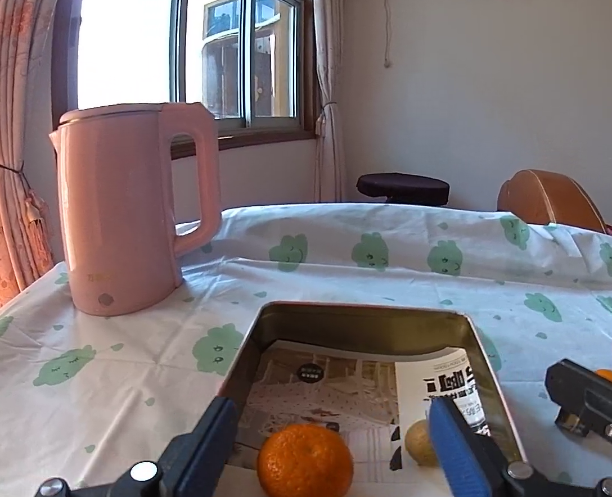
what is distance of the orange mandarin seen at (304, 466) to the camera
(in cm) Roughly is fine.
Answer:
12 centimeters.
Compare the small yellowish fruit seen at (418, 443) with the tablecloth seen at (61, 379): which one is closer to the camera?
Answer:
The small yellowish fruit.
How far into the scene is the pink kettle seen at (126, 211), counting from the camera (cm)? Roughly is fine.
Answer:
31 centimeters.
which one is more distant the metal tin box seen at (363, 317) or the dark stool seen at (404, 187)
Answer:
The dark stool.
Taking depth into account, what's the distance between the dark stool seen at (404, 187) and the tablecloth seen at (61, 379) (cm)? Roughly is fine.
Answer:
198 centimeters.
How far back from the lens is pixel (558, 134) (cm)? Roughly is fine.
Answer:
187 centimeters.
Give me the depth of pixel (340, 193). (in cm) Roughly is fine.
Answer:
245 centimeters.
